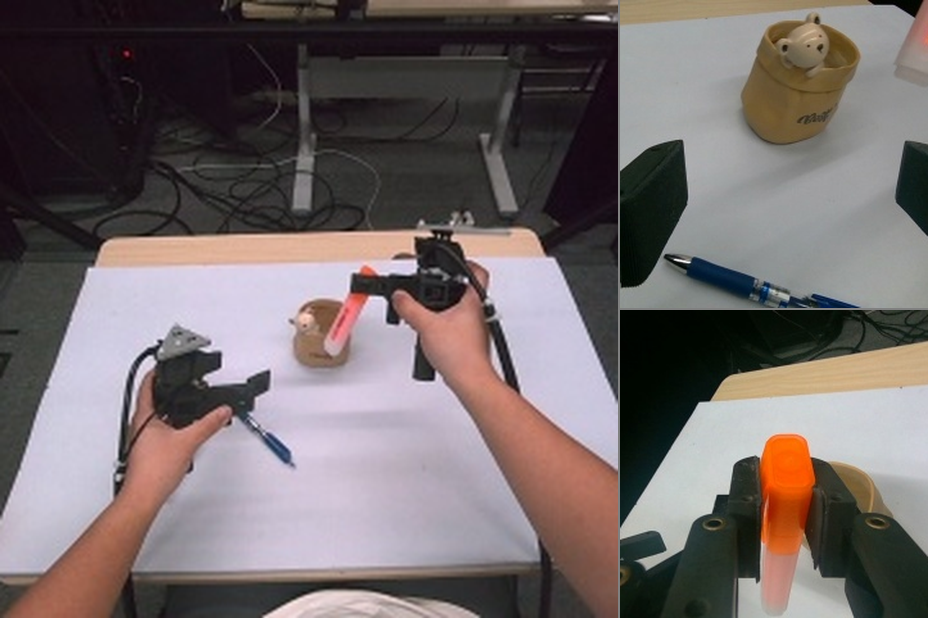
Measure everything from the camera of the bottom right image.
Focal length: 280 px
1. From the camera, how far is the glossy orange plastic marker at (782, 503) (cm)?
Roughly 8.8 centimeters from the viewpoint.
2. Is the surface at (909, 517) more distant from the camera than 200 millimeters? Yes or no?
yes
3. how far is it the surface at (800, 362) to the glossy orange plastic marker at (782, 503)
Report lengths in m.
About 1.575 meters apart.
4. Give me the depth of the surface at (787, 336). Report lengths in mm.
Approximately 1501 millimeters.
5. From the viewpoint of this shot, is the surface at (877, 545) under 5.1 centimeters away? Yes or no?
no
